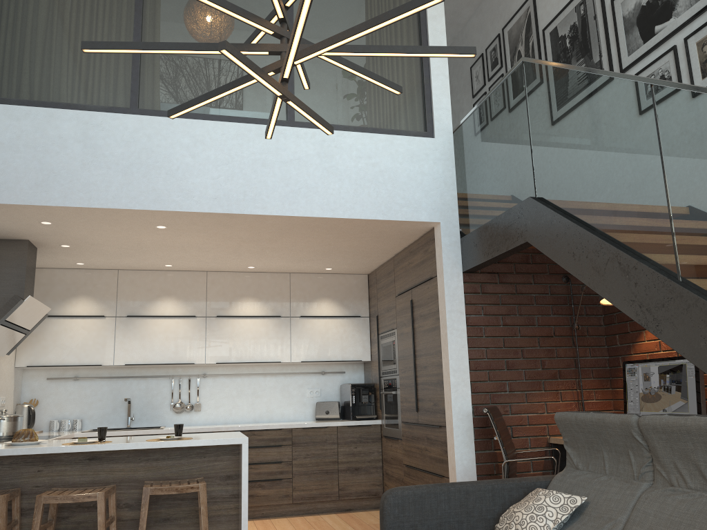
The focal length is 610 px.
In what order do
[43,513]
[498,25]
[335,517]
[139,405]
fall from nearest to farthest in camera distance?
[43,513] < [335,517] < [139,405] < [498,25]

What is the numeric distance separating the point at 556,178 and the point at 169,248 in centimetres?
329

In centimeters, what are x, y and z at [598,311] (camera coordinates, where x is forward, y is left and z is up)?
(496, -199, -38)

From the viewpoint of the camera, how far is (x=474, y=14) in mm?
7405

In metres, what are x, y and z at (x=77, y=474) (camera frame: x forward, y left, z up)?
(3.98, 1.79, -1.36)

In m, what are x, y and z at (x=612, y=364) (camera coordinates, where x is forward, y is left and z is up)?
(4.82, -2.04, -0.78)

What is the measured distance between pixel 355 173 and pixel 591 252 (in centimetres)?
203

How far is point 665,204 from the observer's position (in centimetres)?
275

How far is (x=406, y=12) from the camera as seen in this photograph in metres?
1.61

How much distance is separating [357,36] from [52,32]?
3.57 meters

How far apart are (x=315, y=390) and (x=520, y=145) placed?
3712mm

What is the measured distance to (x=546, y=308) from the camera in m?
4.84

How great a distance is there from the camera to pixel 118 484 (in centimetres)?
403

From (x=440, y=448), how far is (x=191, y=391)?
2.86 metres

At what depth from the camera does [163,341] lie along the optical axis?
606cm

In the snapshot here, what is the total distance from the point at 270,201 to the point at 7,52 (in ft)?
6.85

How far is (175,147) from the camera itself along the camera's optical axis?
4.37 meters

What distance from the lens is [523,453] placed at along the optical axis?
454 cm

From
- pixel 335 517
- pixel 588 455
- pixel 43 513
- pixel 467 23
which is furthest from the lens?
pixel 467 23

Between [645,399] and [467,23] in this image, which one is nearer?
[645,399]

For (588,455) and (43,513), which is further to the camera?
(43,513)

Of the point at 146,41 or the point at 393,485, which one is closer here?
the point at 146,41

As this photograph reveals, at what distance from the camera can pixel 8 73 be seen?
424 centimetres
